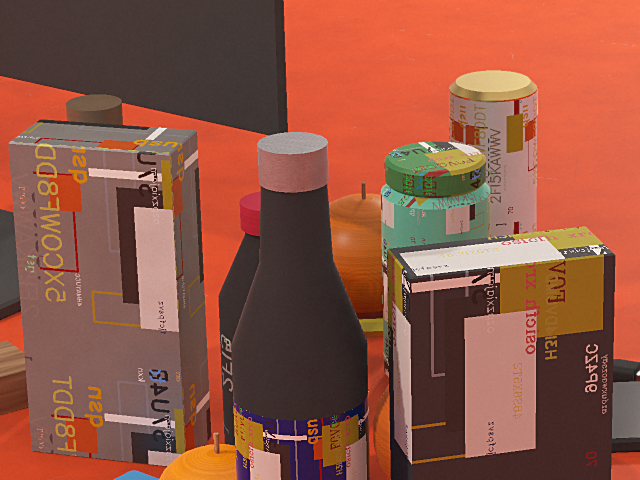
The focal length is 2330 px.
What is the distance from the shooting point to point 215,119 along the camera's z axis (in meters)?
1.31

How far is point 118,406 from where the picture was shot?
1221 mm

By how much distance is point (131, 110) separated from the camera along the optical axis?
71.44 inches

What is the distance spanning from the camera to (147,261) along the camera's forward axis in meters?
1.19

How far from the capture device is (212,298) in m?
1.45

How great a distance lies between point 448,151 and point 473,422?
0.991 feet

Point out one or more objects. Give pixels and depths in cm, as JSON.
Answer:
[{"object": "bottle", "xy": [298, 333], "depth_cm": 99.7}]

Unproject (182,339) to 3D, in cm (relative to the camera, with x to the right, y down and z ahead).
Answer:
(-7.1, 5.1, 120.1)

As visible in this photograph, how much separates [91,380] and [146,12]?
0.23 metres

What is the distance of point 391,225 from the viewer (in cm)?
127.4

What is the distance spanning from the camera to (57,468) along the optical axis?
122.8cm

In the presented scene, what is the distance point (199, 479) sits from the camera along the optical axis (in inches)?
42.87

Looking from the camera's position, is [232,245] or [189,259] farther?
[232,245]

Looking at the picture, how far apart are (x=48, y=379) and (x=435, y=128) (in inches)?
23.36

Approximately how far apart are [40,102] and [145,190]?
687 millimetres

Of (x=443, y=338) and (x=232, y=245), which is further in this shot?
(x=232, y=245)

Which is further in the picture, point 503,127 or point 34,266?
point 503,127

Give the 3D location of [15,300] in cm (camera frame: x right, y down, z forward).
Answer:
(-18.6, 3.7, 142.7)
